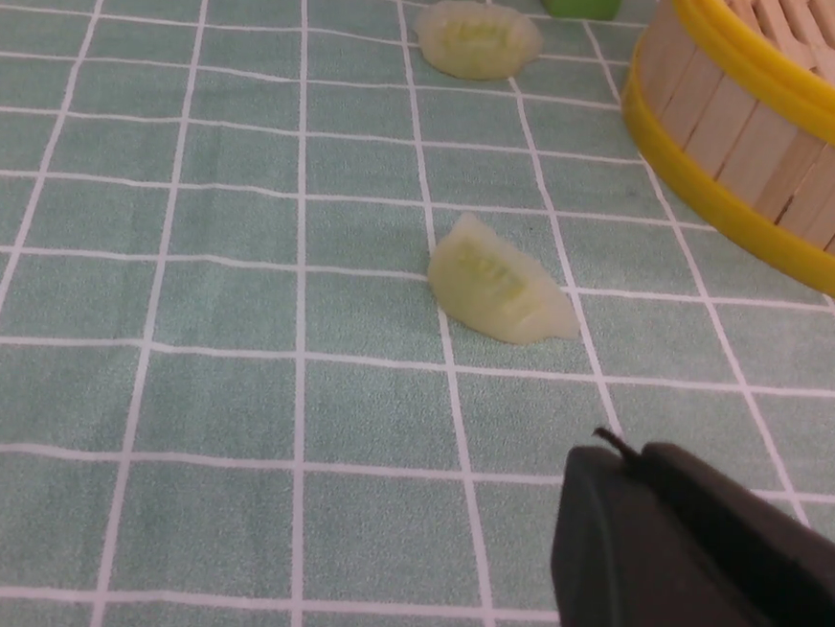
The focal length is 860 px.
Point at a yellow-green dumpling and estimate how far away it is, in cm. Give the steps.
Position in the image: (498, 288)
Opposite edges: (436, 246), (559, 337)
Size in the image = sqrt((559 - 436)^2 + (337 - 246)^2) = 153 px
True size ≈ 5.2 cm
Distance from the camera = focal length * true size / size in the image = 860 * 5.2 / 153 = 29.2 cm
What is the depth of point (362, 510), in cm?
23.5
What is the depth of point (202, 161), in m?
0.335
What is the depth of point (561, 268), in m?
0.314
